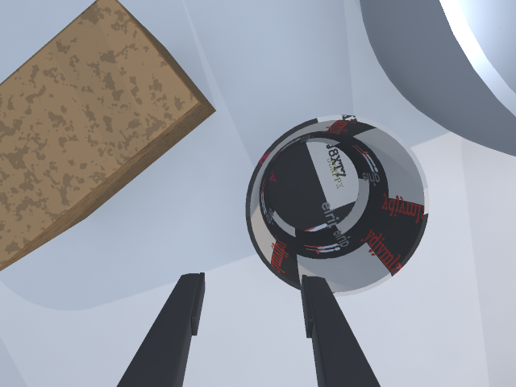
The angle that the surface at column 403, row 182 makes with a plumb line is 10 degrees.
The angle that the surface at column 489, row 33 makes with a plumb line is 90 degrees.
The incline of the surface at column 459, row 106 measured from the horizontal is 88 degrees.
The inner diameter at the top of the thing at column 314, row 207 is 3 in.
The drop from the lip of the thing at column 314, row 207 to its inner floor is 2 in.
